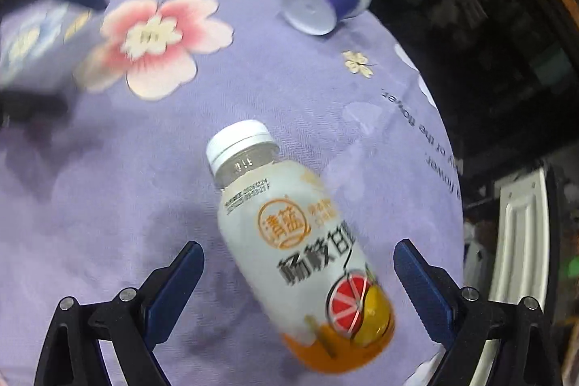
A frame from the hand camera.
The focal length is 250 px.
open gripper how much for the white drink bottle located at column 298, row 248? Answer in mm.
About 55 mm

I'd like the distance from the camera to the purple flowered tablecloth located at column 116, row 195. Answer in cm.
About 13.4 cm

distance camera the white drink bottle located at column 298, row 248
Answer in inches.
About 4.0 in

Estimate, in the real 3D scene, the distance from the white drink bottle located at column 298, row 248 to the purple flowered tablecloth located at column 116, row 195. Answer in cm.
About 12.7 cm

